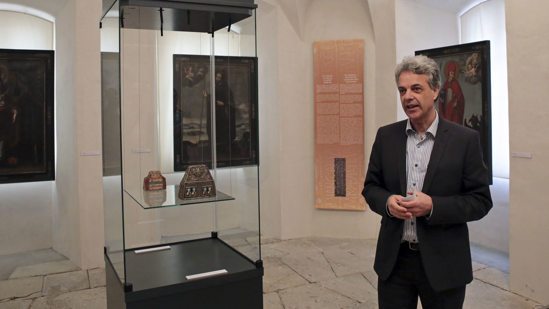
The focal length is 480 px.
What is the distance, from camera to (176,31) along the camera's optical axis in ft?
9.39

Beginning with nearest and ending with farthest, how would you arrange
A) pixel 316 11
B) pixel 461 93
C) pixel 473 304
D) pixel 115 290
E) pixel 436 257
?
pixel 436 257, pixel 115 290, pixel 473 304, pixel 461 93, pixel 316 11

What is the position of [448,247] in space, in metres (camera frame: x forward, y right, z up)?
(2.32, 0.86, -0.46)

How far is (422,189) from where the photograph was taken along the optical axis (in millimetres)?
2393

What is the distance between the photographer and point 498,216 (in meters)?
6.63

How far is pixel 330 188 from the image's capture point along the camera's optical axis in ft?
24.9

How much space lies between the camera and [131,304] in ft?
7.94

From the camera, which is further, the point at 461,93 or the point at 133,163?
the point at 461,93

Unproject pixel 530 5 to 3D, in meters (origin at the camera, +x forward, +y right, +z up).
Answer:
(4.55, 2.54, 1.48)

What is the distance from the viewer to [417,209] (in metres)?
2.23

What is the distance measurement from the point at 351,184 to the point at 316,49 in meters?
2.21

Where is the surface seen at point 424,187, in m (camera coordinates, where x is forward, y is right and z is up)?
(2.38, 0.76, -0.17)

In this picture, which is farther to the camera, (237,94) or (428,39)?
(428,39)

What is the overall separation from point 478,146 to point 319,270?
3.91 meters

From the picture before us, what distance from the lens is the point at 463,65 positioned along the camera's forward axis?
595 cm

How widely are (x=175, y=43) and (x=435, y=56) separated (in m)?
4.44

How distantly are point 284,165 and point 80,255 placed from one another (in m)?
3.15

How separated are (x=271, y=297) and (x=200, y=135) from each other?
9.27 ft

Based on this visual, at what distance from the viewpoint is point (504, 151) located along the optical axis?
6667mm

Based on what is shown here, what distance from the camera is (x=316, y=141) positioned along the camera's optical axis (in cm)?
759

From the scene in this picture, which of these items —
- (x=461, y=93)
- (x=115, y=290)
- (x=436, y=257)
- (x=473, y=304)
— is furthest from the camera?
(x=461, y=93)

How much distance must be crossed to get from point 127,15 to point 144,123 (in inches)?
23.4

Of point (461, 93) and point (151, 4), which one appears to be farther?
point (461, 93)
